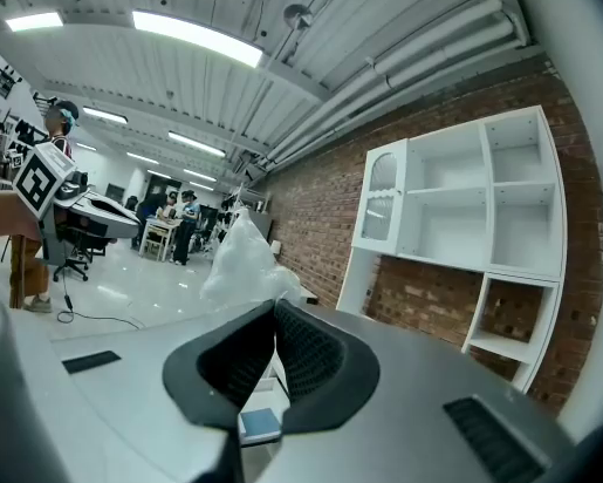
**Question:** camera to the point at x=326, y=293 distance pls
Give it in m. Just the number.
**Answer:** 1.680

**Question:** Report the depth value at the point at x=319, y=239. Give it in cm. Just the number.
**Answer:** 194.9

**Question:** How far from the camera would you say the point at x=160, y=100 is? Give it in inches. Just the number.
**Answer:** 75.2

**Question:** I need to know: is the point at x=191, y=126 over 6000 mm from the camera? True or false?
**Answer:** false

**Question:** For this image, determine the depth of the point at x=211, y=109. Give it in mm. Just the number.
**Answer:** 2229

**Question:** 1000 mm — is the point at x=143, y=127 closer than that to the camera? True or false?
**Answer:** false

